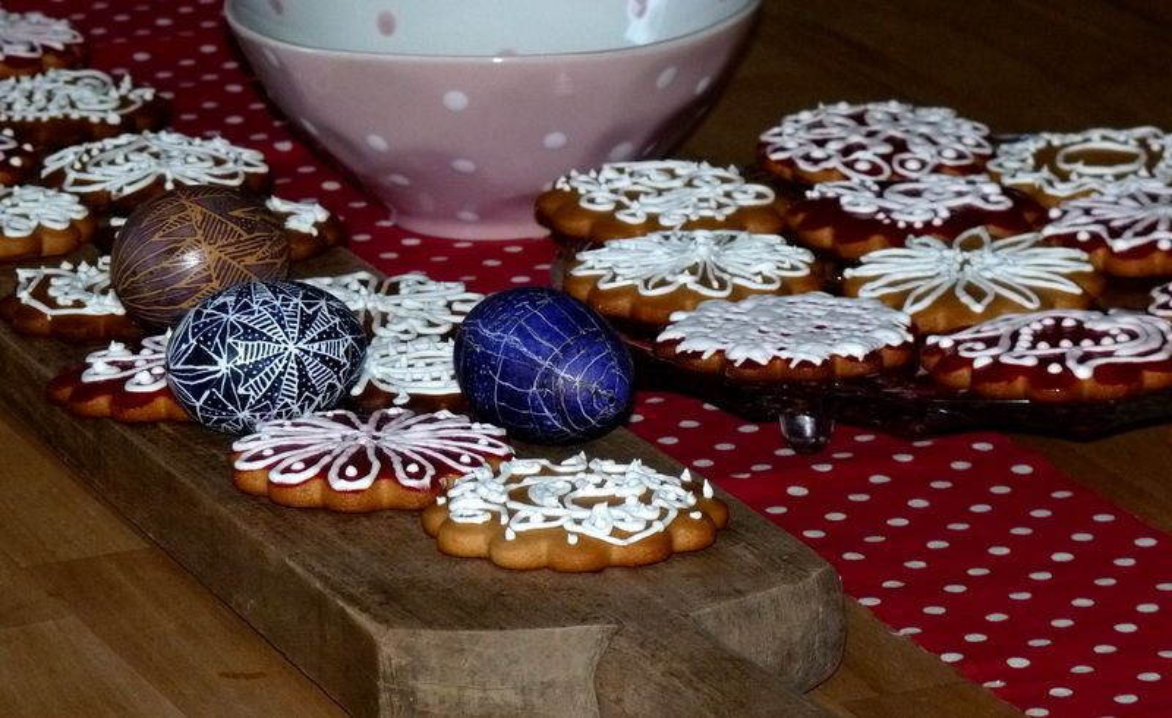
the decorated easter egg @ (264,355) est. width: 1.5 inches
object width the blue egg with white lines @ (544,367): 1.7 inches
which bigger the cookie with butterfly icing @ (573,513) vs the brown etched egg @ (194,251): the cookie with butterfly icing
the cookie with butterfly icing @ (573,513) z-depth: 35.4 inches
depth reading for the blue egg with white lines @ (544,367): 37.2 inches
